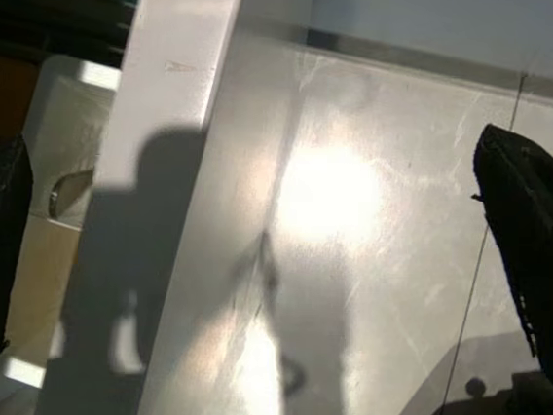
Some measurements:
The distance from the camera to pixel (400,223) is 35.5 inches.
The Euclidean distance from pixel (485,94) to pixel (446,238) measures 7.9 inches.
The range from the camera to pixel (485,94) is 35.2 inches.
